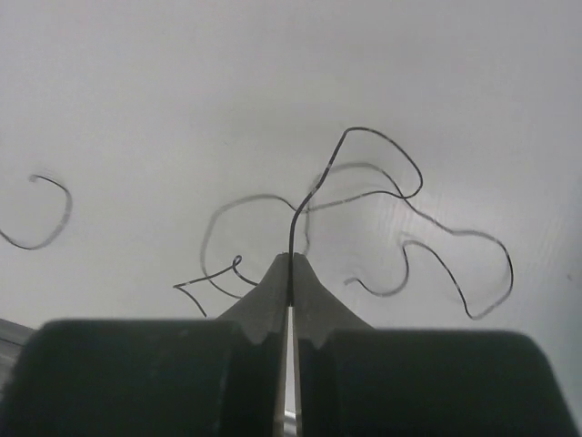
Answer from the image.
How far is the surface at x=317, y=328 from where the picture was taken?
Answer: It's roughly 2.9 inches from the lens.
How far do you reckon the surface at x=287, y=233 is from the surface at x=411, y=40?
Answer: My estimate is 7.7 inches.
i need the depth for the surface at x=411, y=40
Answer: The camera is 11.5 inches from the surface at x=411, y=40.
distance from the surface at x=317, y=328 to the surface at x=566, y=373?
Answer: I'd say 13.6 inches.
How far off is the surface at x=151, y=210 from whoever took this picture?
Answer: 13.7 inches from the camera.
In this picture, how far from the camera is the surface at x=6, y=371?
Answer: Depth: 14.9 inches.
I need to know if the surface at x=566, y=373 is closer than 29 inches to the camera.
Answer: yes
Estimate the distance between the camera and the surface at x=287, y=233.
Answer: Approximately 13.0 inches.
